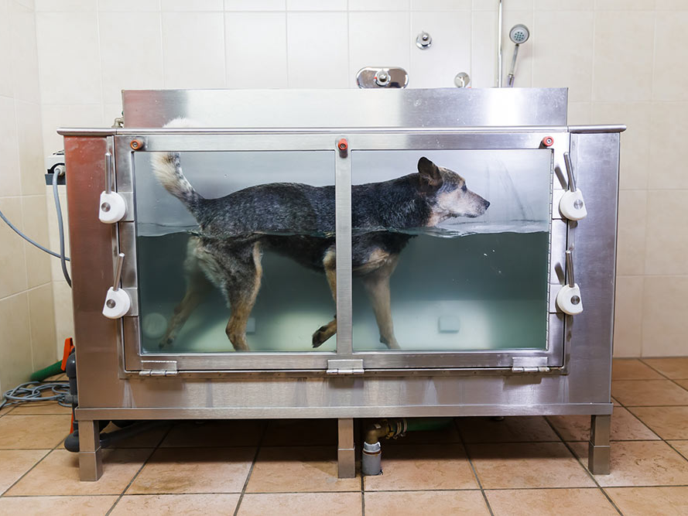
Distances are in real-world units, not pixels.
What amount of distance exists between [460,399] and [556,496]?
12.2 inches

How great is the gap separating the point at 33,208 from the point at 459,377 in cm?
171

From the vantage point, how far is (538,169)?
1502mm

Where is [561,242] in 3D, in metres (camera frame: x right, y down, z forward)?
(0.52, -0.04, 1.51)

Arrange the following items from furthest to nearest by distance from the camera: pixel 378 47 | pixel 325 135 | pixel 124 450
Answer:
pixel 378 47 > pixel 124 450 > pixel 325 135

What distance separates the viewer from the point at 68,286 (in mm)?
2508

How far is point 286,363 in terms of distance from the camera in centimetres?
155

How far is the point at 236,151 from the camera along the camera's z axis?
4.93ft

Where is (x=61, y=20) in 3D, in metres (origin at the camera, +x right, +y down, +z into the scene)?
(-1.05, -0.88, 2.35)

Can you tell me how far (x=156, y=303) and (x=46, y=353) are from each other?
1.15 m

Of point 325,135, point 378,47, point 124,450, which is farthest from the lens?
point 378,47

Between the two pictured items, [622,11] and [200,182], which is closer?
[200,182]

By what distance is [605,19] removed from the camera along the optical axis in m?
2.36

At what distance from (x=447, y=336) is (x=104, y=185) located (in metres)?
0.90

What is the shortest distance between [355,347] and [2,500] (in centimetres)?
91

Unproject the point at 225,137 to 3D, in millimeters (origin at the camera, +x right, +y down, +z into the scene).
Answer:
(-279, -285, 1492)

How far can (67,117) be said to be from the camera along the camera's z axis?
2398 millimetres

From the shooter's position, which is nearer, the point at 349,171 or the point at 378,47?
the point at 349,171

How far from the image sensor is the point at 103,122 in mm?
2396

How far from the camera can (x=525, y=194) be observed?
4.95 ft

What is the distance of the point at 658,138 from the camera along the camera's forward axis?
2440 mm

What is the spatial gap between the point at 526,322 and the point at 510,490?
1.33 ft
